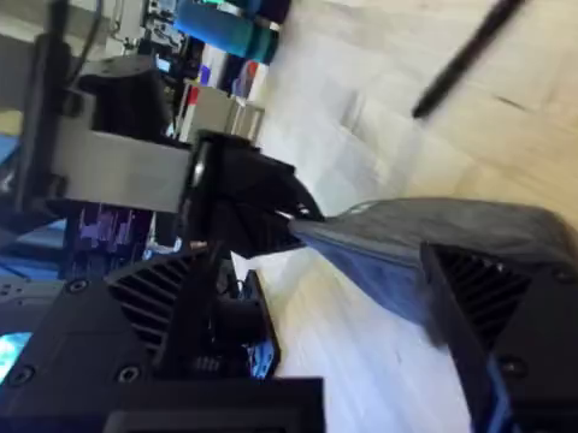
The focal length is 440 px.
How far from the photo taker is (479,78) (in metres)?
0.33

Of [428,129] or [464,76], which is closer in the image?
[464,76]

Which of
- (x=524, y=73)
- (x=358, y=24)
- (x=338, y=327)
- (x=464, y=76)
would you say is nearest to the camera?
(x=524, y=73)

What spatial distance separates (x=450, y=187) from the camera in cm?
33.4

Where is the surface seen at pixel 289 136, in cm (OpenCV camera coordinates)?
(0.1, -13.0, 71.3)

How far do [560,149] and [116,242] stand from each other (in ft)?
7.13

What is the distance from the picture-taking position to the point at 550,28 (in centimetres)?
27.1

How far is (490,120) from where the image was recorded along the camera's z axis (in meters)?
0.31

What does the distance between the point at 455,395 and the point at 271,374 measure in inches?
13.72

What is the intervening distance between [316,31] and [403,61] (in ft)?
1.00

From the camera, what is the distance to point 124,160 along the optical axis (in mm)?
370

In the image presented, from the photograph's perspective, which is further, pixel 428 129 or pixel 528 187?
pixel 428 129

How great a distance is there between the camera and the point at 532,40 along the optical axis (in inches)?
11.14

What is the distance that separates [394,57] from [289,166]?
17.5 centimetres

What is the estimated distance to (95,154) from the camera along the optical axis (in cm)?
35.7

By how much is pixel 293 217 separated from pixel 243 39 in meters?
0.62

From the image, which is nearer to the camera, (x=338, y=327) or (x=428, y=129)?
(x=428, y=129)

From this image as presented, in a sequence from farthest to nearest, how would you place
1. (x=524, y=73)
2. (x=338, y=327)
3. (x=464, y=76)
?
(x=338, y=327), (x=464, y=76), (x=524, y=73)

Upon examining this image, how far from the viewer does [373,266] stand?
27.1cm

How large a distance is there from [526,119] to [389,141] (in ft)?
0.54

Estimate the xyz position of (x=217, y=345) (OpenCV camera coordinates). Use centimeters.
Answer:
(-10.2, 18.6, 64.2)

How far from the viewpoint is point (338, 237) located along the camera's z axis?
0.29m

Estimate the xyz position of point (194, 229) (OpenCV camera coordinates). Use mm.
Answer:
(-82, 11, 393)
